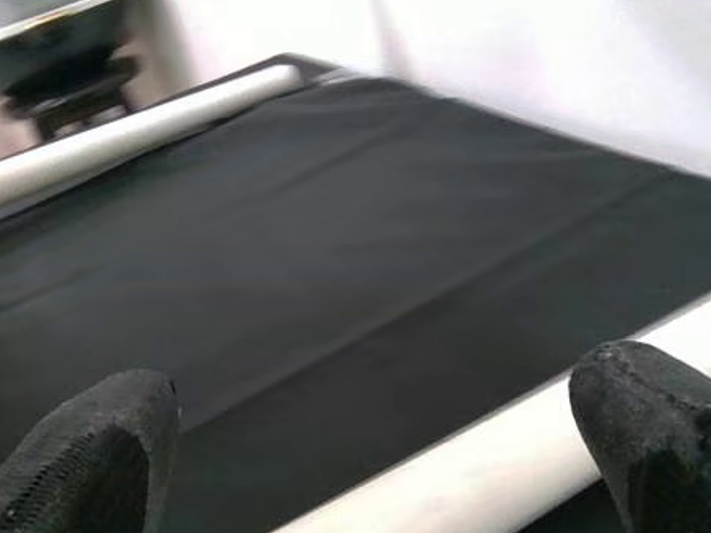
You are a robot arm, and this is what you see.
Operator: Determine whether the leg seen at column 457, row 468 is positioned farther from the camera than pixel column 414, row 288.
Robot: no
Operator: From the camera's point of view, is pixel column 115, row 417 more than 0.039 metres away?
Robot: yes
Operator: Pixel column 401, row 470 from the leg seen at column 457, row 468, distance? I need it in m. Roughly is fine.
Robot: 0.02 metres
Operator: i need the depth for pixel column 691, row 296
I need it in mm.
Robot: 315 millimetres
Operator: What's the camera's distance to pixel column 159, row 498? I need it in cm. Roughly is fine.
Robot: 8 centimetres
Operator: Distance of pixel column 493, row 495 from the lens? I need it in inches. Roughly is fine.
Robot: 8 inches
